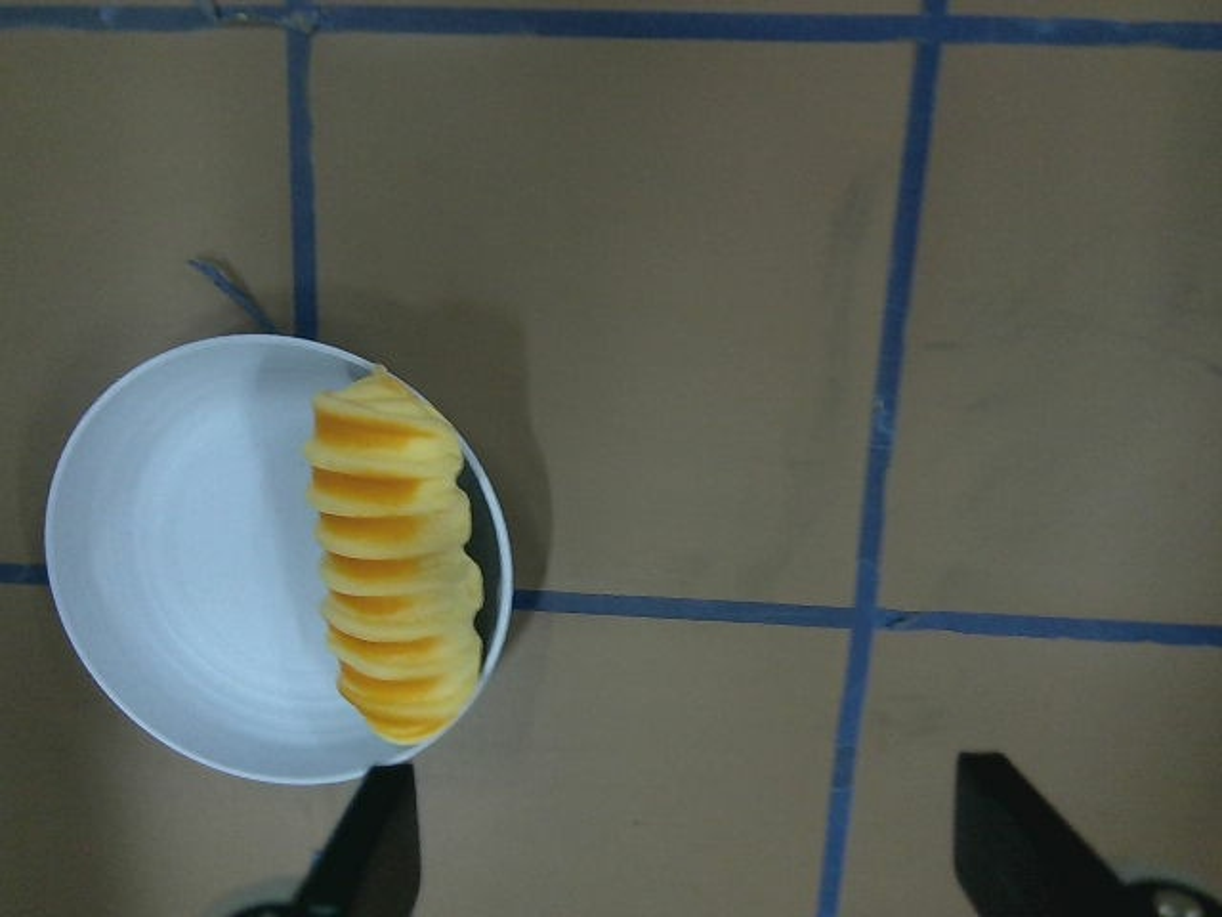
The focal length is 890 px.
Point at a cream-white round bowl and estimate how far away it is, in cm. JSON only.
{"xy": [188, 591], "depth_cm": 41.3}
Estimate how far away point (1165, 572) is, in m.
0.387
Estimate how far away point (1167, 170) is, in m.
0.351
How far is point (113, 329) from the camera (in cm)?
39.1
